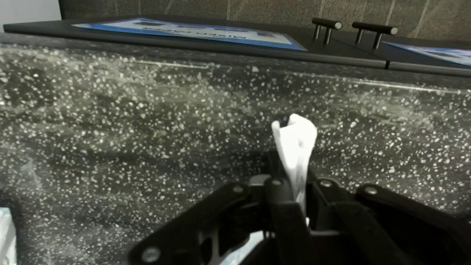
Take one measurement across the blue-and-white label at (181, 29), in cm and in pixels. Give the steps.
Physical size ≈ 28.2 cm
Endpoints: (105, 22), (295, 41)
Apparent size = √((295 − 105)² + (41 − 22)²) = 191 px
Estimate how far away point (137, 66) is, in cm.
14.6
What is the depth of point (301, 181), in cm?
13.4
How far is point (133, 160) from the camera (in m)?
0.173
